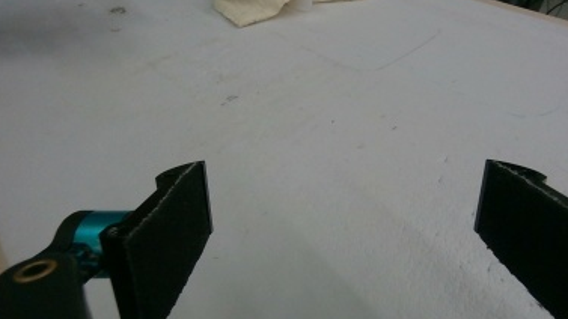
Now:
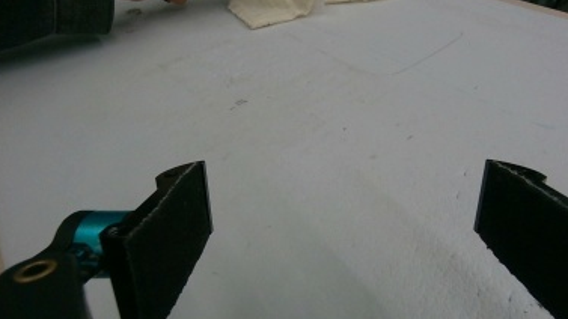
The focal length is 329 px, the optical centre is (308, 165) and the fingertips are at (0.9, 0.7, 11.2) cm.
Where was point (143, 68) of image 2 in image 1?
[132, 66]
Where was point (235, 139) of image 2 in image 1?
[228, 133]
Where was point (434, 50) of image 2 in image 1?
[414, 47]
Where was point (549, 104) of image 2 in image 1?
[520, 96]
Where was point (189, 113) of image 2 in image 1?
[181, 109]
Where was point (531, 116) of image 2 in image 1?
[504, 107]
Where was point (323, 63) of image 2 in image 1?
[309, 60]
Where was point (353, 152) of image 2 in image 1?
[341, 143]
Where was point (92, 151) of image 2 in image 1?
[86, 149]
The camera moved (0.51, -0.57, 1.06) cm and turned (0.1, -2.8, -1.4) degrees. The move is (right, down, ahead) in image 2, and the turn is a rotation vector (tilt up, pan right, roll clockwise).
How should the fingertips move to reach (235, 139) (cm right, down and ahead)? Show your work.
Same point in image 1: (228, 133)
Lens distortion: small
Corrected for the turn = (228, 133) rotated by (-0.1, 2.8, 1.4) degrees = (246, 132)
Shift in x = 246 - 235 = 11 px
Pixels from centre = 246 - 308 = -62 px
Depth = (focal length * move right - pixels from centre * move ahead) / shift = (329 * 0.51 - (-62) * 1.06) / 11 = (167.79 - (-65.72)) / 11 = 233.51 / 11 = 21.2 cm
Right of the camera = (x - centre x) * depth / focal length = (235 - 308) * 21.2 / 329 = -4.7 cm
Down from the camera = (y - centre y) * depth / focal length = (139 - 165) * 21.2 / 329 = -1.7 cm
From the fingertips = (right, down, depth) - fingertips = (-4.7, -1.7, 21.2) - (0.9, 0.7, 11.2) = (-5.6, -2.4, 10.0) cm
Would closing now pinch that exact spot? no
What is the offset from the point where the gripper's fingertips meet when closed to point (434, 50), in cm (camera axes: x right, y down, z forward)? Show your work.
Same point in image 1: (414, 47)
Lens distortion: small
Corrected for the turn = (414, 47) rotated by (-0.1, 2.8, 1.4) degrees = (435, 48)
Shift in y = 48 - 50 = -2 px, too small to triangulate
Estimated depth: about 30.4 cm
Right of the camera: about 11.8 cm
Down from the camera: about -10.7 cm
From the fingertips = (right, down, depth) - fingertips = (11.8, -10.7, 30.4) - (0.9, 0.7, 11.2) = (10.9, -11.4, 19.2) cm
Would closing now pinch that exact spot? no
